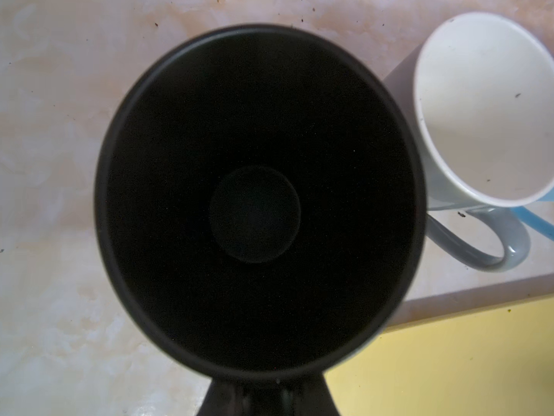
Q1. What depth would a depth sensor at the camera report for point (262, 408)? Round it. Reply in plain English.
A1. Estimated at 6 cm.

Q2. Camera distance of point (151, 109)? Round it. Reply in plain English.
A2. The depth is 7 cm.

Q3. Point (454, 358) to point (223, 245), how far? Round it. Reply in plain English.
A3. approx 20 cm

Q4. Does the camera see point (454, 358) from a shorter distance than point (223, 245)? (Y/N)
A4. N

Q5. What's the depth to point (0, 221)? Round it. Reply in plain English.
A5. Around 15 cm.

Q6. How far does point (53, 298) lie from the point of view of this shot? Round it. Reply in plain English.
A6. That's 16 cm.

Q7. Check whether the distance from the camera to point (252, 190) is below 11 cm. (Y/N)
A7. N

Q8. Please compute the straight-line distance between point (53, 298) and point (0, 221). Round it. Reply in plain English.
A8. Roughly 6 cm.

